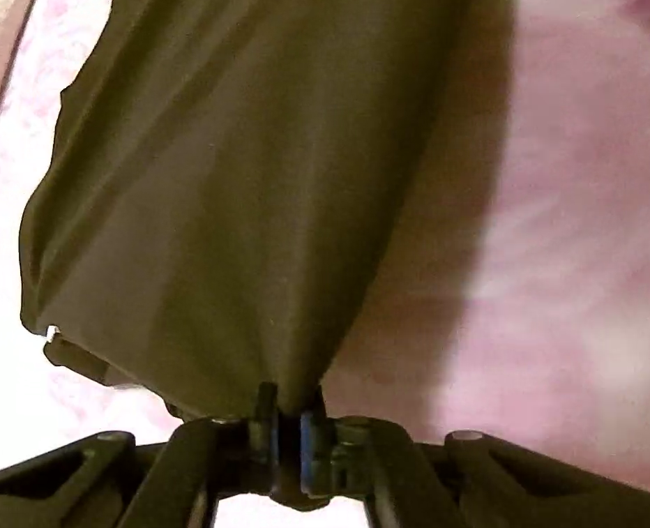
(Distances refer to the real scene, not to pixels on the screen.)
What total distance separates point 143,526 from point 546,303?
0.495 feet

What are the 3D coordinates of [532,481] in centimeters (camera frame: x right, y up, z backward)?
(3.5, -3.6, -7.7)

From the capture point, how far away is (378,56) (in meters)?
0.164

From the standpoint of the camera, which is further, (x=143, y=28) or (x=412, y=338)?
(x=143, y=28)

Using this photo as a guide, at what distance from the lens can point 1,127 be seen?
407mm

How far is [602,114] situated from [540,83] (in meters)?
0.028

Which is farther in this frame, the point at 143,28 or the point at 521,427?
the point at 143,28

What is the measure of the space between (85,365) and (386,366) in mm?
161

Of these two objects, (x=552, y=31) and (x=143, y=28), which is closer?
(x=552, y=31)

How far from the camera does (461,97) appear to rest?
198 mm

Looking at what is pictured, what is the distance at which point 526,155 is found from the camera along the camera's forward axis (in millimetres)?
183

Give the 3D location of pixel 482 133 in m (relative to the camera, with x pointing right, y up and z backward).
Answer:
(0.061, 0.050, -0.192)

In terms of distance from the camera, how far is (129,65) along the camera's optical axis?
9.96 inches

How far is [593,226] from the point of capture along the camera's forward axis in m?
0.166

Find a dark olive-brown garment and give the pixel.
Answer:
(276,105)

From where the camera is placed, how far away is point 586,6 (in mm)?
176

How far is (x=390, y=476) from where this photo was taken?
81mm

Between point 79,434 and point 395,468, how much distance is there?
258 millimetres
